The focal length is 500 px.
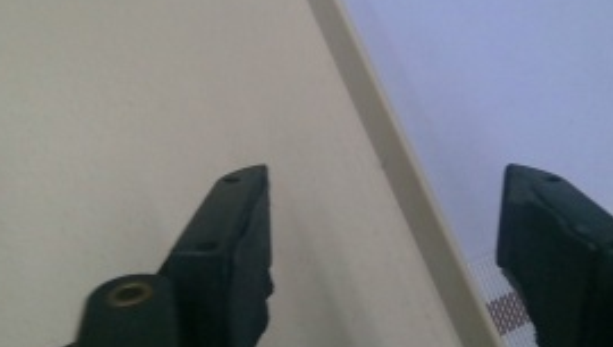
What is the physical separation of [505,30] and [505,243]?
5.85 inches

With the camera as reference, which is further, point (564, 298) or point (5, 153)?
point (5, 153)

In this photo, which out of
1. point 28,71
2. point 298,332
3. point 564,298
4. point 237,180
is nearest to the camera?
point 564,298

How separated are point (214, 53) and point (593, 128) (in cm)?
15.6

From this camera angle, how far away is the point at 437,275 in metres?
0.159

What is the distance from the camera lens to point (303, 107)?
18.0 cm

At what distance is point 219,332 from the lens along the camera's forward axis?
71 millimetres

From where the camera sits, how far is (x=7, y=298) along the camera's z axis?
14.7 centimetres

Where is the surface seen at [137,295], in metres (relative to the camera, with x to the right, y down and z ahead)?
(-0.023, 0.017, 0.068)

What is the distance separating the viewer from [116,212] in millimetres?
160

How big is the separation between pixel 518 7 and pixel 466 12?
0.027 meters

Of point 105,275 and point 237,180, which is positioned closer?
point 237,180

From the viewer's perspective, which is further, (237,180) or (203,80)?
(203,80)

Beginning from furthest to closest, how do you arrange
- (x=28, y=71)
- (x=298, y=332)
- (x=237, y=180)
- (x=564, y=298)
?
(x=28, y=71) → (x=298, y=332) → (x=237, y=180) → (x=564, y=298)

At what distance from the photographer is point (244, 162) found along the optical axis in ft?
0.559

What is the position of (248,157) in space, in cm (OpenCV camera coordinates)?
(-2.0, -0.5, 17.1)

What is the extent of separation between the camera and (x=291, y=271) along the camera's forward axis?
6.22 inches

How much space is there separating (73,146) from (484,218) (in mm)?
143

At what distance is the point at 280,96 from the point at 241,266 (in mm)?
113

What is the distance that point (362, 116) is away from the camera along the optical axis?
0.180 m

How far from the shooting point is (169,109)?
0.174 m

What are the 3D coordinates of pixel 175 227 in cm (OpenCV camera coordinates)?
(-4.1, 1.7, 16.0)

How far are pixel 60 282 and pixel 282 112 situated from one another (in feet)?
0.290
